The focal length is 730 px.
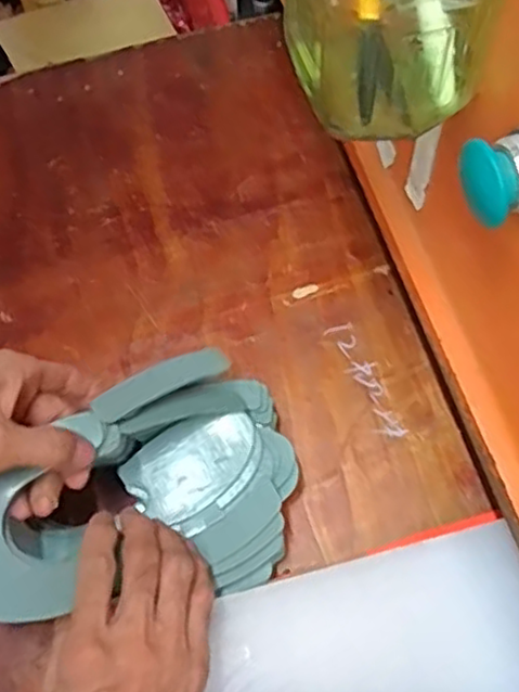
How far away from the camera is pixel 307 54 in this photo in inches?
12.71

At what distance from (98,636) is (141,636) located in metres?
0.021

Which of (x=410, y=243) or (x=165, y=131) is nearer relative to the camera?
(x=410, y=243)

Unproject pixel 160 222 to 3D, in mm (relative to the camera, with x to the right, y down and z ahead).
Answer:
(-82, -104, 610)

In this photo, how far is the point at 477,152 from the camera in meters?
0.300

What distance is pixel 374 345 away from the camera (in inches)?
22.28

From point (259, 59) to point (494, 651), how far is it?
51.6 centimetres

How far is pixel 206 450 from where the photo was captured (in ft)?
1.597

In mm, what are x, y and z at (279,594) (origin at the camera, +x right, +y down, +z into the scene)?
(13, 150, 463)

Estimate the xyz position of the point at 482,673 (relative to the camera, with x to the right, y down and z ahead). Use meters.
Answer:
(0.129, 0.187, 0.437)

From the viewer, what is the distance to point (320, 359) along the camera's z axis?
0.563 meters

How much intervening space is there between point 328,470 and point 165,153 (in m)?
0.308

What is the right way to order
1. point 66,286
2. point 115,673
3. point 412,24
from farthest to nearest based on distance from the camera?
point 66,286 > point 115,673 > point 412,24

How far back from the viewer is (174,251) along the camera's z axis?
60.0 cm

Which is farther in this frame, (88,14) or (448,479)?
(88,14)

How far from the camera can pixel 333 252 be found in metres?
0.593

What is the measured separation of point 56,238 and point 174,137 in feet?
0.454

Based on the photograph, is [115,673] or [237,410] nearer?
[115,673]

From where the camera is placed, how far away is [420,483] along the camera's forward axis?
20.94 inches

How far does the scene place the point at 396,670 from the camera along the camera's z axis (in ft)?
1.449

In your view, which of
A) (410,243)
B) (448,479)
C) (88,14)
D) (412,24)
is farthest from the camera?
(88,14)

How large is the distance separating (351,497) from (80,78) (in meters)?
0.445

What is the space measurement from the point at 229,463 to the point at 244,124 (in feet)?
1.037
